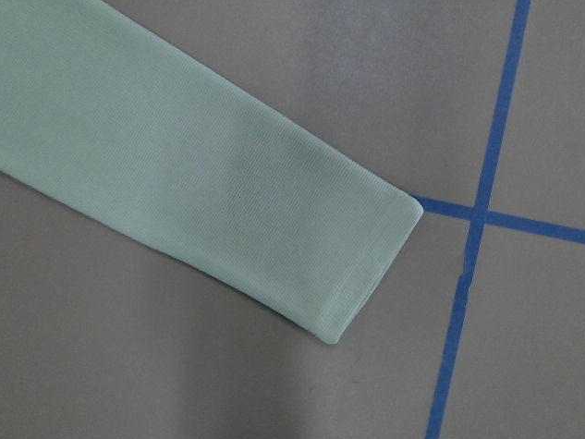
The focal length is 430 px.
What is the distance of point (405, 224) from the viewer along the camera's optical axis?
0.321 metres

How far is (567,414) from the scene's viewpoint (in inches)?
12.31

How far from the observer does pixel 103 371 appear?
12.98 inches

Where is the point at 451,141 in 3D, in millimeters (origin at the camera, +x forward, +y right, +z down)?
(320, 119, -58)

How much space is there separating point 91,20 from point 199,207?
0.171 meters

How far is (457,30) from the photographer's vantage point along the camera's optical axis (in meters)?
0.321

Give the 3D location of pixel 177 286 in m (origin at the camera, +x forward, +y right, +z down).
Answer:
(0.328, -0.088, 0.051)

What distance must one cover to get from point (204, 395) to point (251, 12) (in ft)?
0.970

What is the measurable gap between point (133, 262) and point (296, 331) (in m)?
0.136

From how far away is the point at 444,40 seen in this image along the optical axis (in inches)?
12.66

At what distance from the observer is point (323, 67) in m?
0.326

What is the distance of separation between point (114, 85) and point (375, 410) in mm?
319

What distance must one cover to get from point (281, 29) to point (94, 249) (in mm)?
223

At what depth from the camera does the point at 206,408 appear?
32.5 centimetres

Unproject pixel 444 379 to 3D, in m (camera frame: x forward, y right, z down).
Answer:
(0.318, 0.114, 0.119)

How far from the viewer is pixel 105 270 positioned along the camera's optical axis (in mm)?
331

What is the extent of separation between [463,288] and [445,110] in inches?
5.29

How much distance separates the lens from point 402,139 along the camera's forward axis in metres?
0.322
